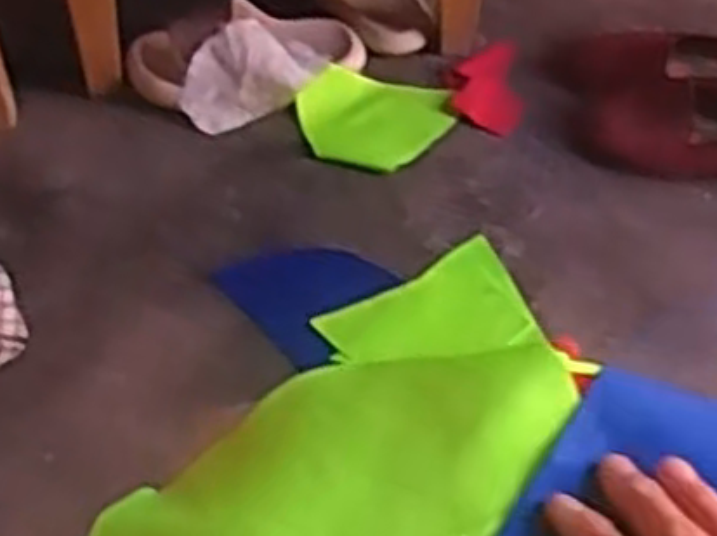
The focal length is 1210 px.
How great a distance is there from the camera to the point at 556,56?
122.7 centimetres

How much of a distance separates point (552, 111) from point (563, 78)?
0.040m

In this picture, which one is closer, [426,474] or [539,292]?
[426,474]

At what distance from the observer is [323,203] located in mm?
1123

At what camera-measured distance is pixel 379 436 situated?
0.479 meters

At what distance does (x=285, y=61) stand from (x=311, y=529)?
77.1cm

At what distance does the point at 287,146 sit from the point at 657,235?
0.363 metres

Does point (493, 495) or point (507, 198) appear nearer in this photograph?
point (493, 495)

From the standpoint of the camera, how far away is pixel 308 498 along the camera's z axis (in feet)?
1.531

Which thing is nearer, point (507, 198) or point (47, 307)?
point (47, 307)

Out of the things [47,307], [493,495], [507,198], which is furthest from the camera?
[507,198]

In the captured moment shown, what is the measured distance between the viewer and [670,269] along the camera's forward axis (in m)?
1.119

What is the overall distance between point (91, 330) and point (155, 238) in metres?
0.105

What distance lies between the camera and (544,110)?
1.208 m

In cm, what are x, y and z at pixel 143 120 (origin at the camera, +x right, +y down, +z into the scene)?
(-21.0, -14.4, 118.0)

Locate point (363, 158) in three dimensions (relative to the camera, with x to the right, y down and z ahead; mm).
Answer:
(5, -106, 1163)

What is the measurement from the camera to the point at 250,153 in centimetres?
115.7

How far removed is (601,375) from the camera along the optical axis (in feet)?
1.646

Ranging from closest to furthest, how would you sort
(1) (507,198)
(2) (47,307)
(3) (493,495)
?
(3) (493,495) < (2) (47,307) < (1) (507,198)

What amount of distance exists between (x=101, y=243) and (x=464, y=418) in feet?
2.187

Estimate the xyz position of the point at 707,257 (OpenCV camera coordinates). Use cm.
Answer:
(32.8, -1.0, 112.8)

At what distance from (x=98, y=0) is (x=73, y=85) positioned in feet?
0.305

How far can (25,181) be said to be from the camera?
1.125 metres
